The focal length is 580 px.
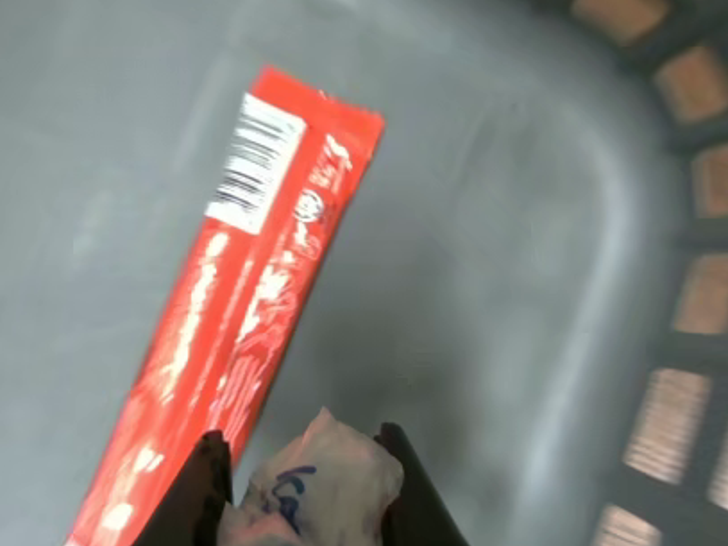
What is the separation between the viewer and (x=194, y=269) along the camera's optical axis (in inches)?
5.87

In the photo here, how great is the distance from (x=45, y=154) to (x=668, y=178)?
0.542ft

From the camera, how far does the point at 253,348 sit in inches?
5.96

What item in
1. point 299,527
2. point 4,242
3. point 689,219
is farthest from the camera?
point 689,219

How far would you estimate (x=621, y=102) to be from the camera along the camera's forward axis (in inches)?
6.38

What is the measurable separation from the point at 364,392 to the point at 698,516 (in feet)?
0.27

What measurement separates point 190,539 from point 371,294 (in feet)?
0.35

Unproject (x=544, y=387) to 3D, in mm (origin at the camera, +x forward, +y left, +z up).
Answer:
(172, -51, -32)

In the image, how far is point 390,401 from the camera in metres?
0.16

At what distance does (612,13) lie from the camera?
0.14 meters

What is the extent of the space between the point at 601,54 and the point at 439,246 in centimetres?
6.4

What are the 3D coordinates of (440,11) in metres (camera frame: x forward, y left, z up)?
(0.156, -0.020, 0.070)

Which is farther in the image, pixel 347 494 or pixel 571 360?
pixel 571 360

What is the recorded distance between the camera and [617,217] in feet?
0.57

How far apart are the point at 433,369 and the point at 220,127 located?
88 millimetres

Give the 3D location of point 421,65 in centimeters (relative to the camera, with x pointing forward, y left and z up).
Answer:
(16.2, -1.6, 5.8)

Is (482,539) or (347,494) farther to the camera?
(482,539)

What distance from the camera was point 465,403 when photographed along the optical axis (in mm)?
169

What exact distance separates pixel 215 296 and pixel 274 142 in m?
0.04

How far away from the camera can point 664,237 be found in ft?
0.55

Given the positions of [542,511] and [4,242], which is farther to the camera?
[542,511]

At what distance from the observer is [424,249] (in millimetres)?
165

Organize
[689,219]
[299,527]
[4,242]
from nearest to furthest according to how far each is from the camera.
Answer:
[299,527], [4,242], [689,219]
